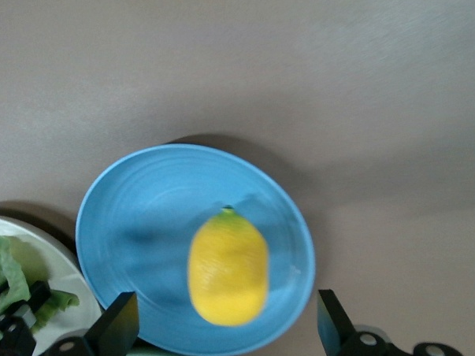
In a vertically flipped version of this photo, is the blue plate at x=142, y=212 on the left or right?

left

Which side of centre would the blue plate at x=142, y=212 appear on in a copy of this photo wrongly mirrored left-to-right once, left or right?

right

